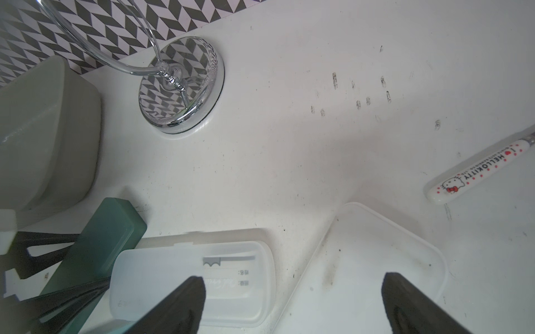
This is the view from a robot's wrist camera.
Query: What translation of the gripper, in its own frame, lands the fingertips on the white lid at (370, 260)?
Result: The TCP reaches the white lid at (370, 260) after a tool-frame translation of 7.1 cm to the right, 3.9 cm down and 4.3 cm forward.
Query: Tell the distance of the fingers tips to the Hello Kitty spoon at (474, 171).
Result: Around 19.1 cm to the Hello Kitty spoon at (474, 171).
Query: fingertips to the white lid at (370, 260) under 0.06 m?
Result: No.
